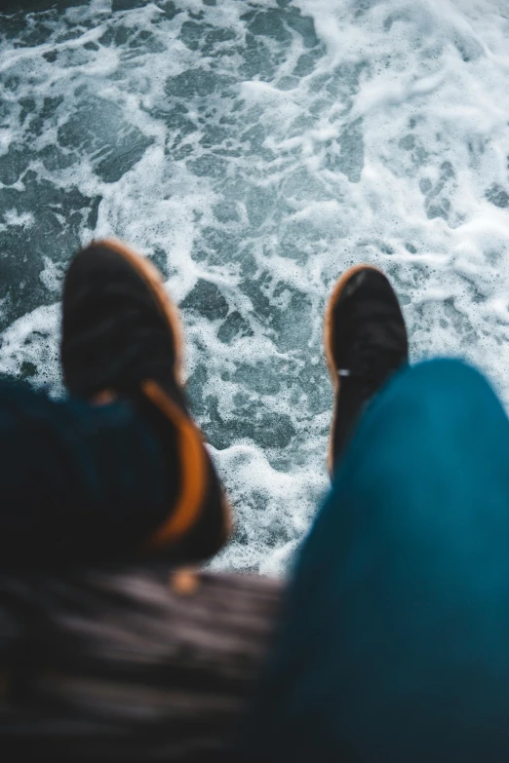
* **the black sneaker at pixel (145, 377) width, estimated (cm):** 9
* **the black sneaker at pixel (145, 377) real-world length (cm):** 27
